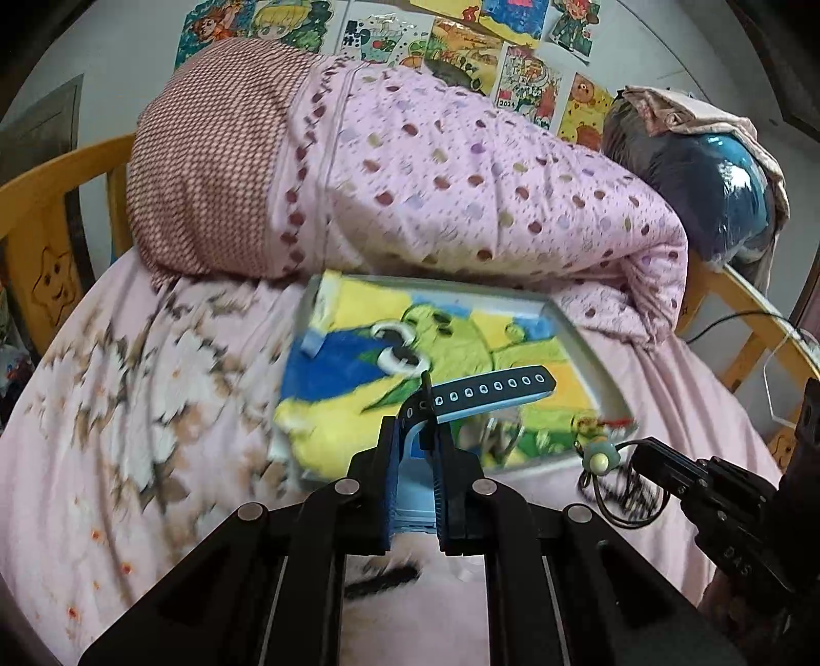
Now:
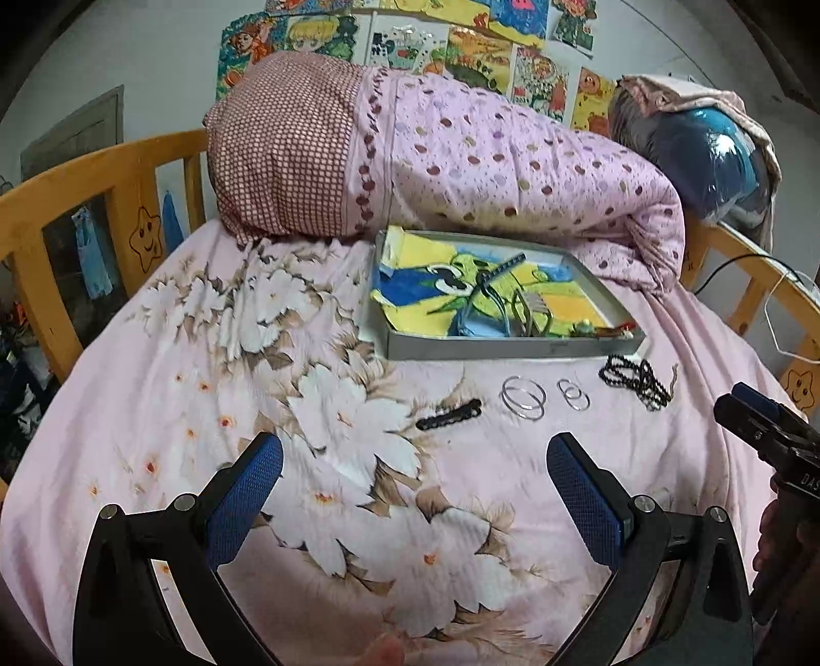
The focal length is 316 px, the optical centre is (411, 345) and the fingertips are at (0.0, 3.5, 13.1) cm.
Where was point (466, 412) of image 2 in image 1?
[400, 576]
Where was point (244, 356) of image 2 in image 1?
[134, 481]
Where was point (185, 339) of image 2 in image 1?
[78, 444]
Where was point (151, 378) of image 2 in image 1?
[52, 495]
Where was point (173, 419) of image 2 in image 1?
[77, 558]
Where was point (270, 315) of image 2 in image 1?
[170, 409]
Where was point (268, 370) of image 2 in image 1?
[158, 512]
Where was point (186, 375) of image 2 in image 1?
[81, 499]
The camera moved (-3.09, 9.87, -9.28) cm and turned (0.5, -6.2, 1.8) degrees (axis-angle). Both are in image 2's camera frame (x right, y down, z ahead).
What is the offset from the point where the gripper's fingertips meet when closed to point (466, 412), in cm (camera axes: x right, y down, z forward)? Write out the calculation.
Same point in image 1: (400, 576)
Lens distortion: too large to triangulate
Estimated depth ≈ 25.9 cm
Right of the camera = (x − centre x) × depth ÷ focal length = (466 − 411) × 25.9 ÷ 316 = 4.5 cm
Down from the camera = (y − centre y) × depth ÷ focal length = (412 − 345) × 25.9 ÷ 316 = 5.5 cm
Offset = (right, down, depth) − fingertips = (4.5, 5.5, 25.9) − (0.0, 3.5, 13.1) = (4.5, 2.0, 12.8) cm
Is that point where the fingertips would close? no
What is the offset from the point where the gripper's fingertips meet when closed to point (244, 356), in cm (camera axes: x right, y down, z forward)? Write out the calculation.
Same point in image 1: (134, 481)
Lens distortion: too large to triangulate
Estimated depth ≈ 26.0 cm
Right of the camera ≈ -15.4 cm
Down from the camera ≈ 1.1 cm
Offset = (right, down, depth) − fingertips = (-15.4, 1.1, 26.0) − (0.0, 3.5, 13.1) = (-15.4, -2.4, 12.9) cm
Is that point where the fingertips would close? no
